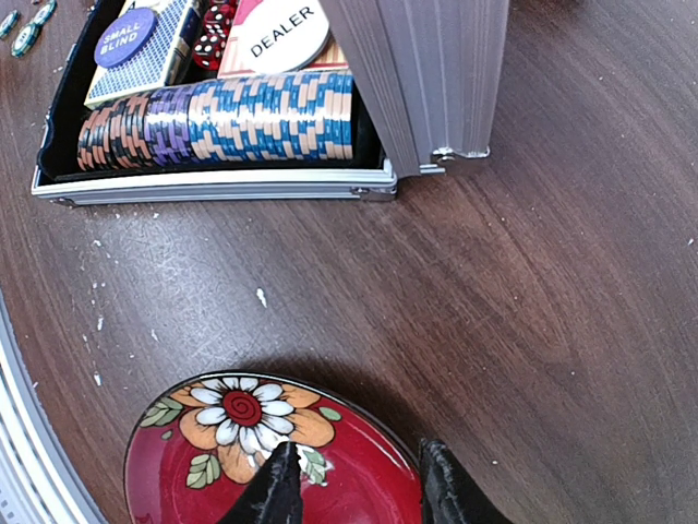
[request] So how far away from us is the point at (428, 142) in this picture? In mm, please.
[reply] 103mm
[request] how far away is the red floral bowl near (235, 459) from the camera in this shot
In mm, please.
[reply] 151mm
[request] Tell me how far into the scene the blue card deck box near (142, 49) sits, measured from the camera. In mm, please.
[reply] 166mm
[request] depth of the DEALER button near (286, 31)
In mm, please.
[reply] 146mm
[request] Given the point at (111, 469) and the point at (385, 108), return the one farther from the camera.
[reply] The point at (111, 469)
[request] The point at (111, 469) from the red floral bowl near (235, 459), distance? In mm, please.
[reply] 95mm
[request] What's the range from the camera to the point at (555, 16)? In mm, please.
[reply] 171mm
